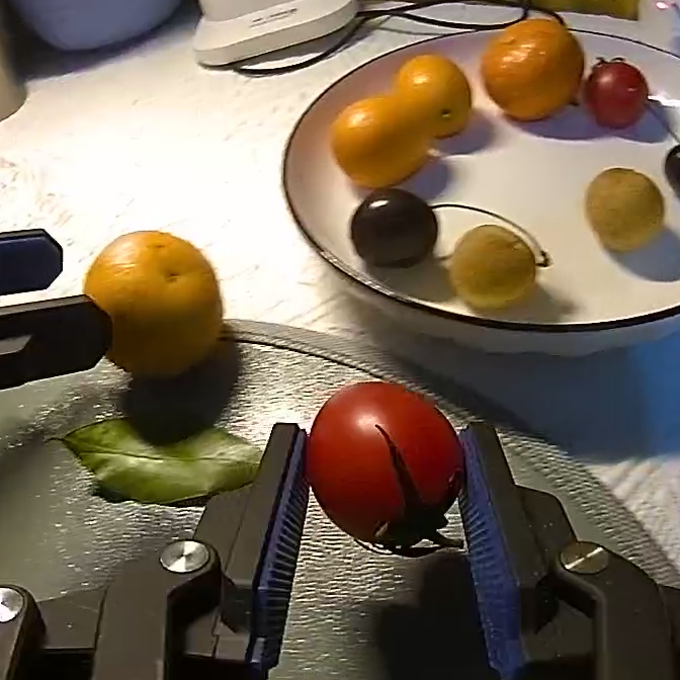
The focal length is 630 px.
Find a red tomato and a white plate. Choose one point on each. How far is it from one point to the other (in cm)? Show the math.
Red tomato: at (380, 452), depth ≈ 10.4 cm
White plate: at (594, 302), depth ≈ 18.3 cm
Offset in the image plane ≈ 6.9 cm
Depth offset = 18.3 − 10.4 = 7.9 cm
Total distance = √(offset in the image plane² + depth offset²) = √(6.9² + 7.9²) = 10.5 cm
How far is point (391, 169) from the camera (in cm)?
22.1
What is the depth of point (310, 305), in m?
0.206
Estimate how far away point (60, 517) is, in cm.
15.4
